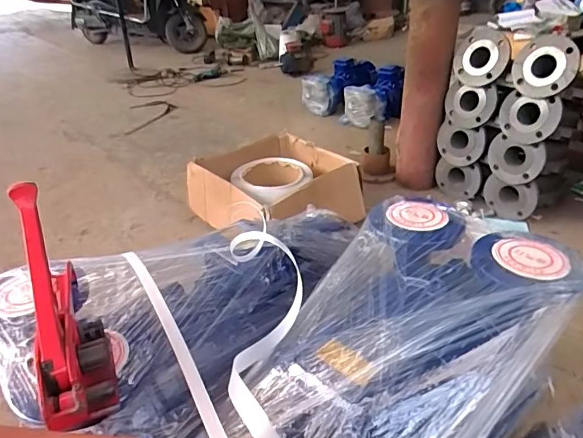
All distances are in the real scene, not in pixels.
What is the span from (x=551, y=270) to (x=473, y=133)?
3.628 ft

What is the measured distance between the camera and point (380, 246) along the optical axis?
2.446ft

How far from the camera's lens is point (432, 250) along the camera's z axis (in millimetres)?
716

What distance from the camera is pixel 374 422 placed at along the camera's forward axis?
0.487 m

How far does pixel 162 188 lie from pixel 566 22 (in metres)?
2.142

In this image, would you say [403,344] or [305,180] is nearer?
[403,344]

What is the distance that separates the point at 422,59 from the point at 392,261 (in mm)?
1184

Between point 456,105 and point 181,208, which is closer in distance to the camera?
point 456,105

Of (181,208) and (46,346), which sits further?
(181,208)

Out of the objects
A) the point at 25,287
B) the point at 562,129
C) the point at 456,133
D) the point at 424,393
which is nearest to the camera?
the point at 424,393

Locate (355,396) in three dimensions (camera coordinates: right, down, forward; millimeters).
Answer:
(69, 193, 503)

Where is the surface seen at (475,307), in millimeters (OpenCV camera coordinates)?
(235, 113, 597)

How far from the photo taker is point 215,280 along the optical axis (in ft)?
2.309

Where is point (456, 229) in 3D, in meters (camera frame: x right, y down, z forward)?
(0.266, 0.017, 0.754)

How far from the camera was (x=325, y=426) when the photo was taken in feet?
1.593

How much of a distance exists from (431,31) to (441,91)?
0.215 meters

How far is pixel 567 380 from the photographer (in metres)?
1.057

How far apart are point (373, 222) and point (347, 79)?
2183 millimetres

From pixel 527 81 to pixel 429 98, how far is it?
350 mm

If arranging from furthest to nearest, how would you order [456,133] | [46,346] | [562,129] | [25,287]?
[456,133] → [562,129] → [25,287] → [46,346]

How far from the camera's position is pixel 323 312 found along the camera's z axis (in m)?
0.633

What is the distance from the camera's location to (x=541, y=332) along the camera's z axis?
0.584 metres

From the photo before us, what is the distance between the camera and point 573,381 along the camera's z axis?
1052 mm
